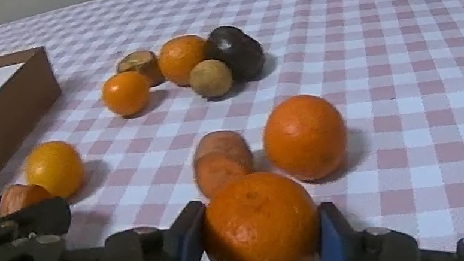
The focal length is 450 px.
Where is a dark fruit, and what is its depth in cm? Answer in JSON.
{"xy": [227, 44], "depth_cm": 29.0}
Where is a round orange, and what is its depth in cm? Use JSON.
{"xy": [260, 230], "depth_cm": 12.1}
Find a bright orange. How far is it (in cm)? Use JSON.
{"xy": [54, 166], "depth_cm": 22.0}
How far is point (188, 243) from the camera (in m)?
0.109
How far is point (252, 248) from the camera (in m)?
0.119
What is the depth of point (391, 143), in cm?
21.7
